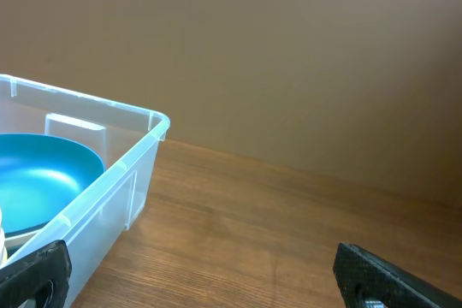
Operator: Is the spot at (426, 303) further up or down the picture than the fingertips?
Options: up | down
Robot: down
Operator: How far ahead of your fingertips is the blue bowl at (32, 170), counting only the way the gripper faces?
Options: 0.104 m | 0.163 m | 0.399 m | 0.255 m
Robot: 0.255 m
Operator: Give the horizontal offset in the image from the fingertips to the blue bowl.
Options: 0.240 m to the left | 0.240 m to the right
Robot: 0.240 m to the left
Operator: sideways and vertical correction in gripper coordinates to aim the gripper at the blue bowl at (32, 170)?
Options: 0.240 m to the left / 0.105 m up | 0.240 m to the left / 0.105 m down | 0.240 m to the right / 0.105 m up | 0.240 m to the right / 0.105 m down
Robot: 0.240 m to the left / 0.105 m down
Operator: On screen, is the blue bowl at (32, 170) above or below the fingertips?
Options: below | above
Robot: above
